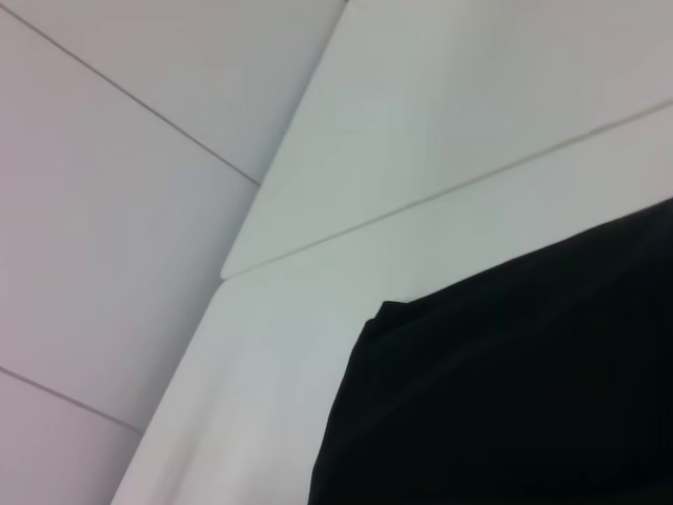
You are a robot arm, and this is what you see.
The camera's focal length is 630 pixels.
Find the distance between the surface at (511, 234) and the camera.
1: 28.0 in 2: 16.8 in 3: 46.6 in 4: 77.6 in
2
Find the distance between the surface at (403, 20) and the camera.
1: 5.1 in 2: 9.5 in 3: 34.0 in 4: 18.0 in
3
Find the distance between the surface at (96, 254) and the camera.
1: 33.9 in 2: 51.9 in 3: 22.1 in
1
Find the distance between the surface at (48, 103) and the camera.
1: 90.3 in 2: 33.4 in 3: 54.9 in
2
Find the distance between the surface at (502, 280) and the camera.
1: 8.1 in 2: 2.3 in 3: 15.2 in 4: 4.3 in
3
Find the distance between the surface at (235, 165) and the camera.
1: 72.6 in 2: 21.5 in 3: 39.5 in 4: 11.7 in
3
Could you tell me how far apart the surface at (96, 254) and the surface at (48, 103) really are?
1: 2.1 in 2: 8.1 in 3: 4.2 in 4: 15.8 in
2
